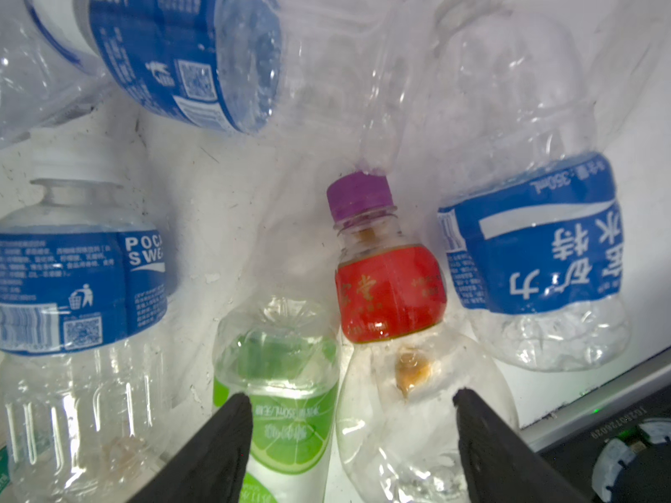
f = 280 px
Q: How far should I advance the hand so its fingertips are level with the green-labelled bottle, in centimeters?
A: 1.5 cm
